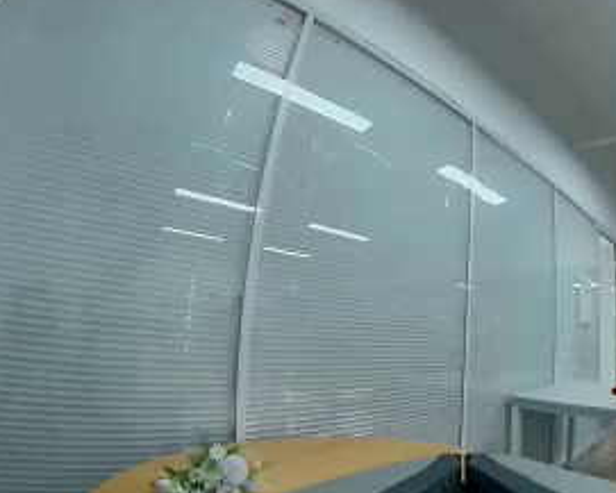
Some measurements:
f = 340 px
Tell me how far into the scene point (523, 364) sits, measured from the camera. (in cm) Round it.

170 centimetres

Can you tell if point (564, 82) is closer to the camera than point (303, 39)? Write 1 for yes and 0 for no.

0

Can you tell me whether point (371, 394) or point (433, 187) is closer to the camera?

point (371, 394)

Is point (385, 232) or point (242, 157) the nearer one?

point (242, 157)

